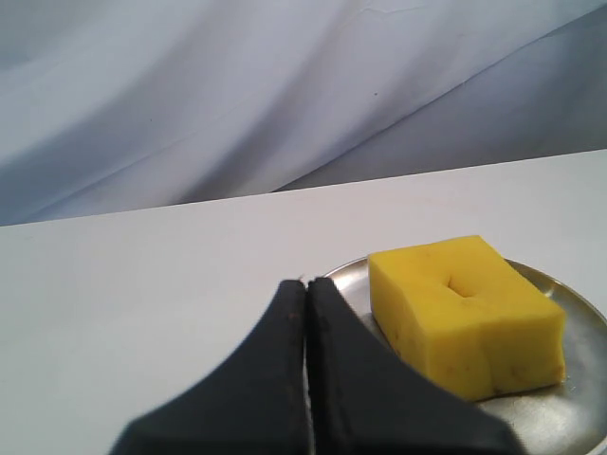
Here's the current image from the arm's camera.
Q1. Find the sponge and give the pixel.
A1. (465, 314)

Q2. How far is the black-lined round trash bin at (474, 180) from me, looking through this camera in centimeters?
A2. not found

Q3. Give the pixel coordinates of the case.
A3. not found

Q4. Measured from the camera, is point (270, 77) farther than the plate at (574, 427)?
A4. yes

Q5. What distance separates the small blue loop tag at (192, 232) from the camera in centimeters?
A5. no small blue loop tag in this image

